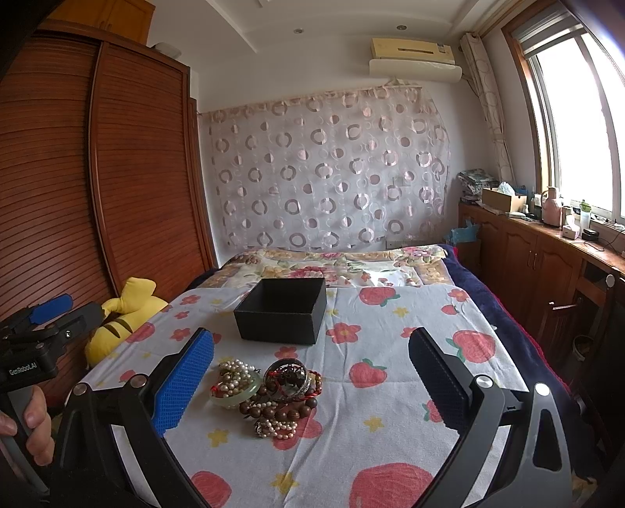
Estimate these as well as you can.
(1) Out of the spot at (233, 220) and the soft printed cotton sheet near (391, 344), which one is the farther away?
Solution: That's the spot at (233, 220).
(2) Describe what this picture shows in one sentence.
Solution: A gripper with two black jaws reaches over a bed with a strawberry-print sheet, where an open black box sits behind a pile of beaded bracelets in a bedroom with a large wooden wardrobe.
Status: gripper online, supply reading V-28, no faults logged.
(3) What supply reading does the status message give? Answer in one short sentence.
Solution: The supply reading is V-28.
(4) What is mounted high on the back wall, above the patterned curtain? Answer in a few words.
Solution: an air conditioner
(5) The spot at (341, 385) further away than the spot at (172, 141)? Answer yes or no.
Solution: no
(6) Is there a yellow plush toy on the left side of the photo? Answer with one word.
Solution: Yes
